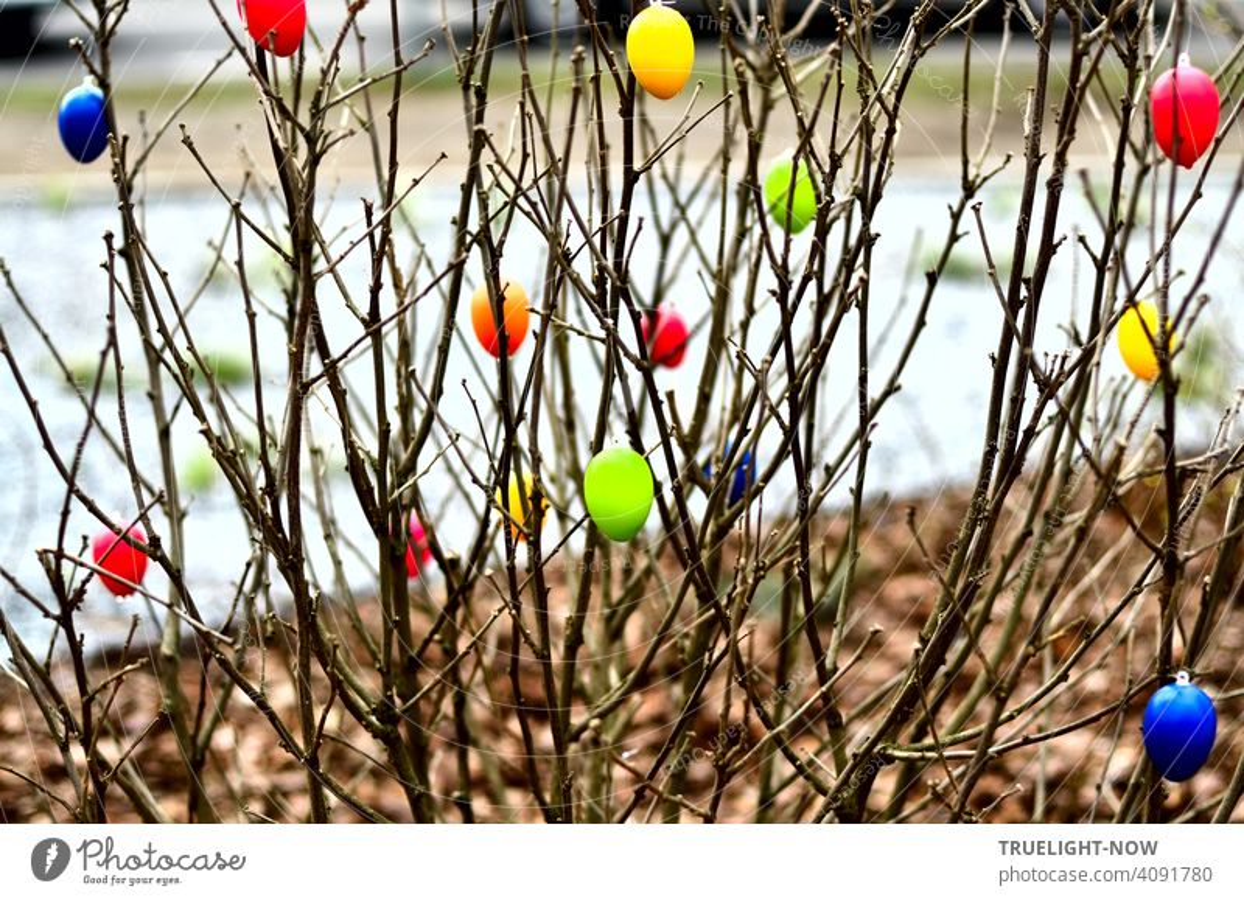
From the image, estimate how long the small hanging ornament at <1184, 112> really is. Measure in centimetres. Answer: 7 centimeters
From the image, estimate how long the colorful plastic easter egg at <1179, 729> really is. Measure in centimetres. Answer: 7 centimeters
Tell me how wide the small hanging ornament at <1184, 112> is. Measure in centimetres. Answer: 4 centimeters
To grasp the green easter egg at <618, 491>, what opening width is needed (centimetres)? Answer: 4 centimeters
the yellow easter egg at <1142, 341>, width
Measure in centimetres. Answer: 4 centimeters
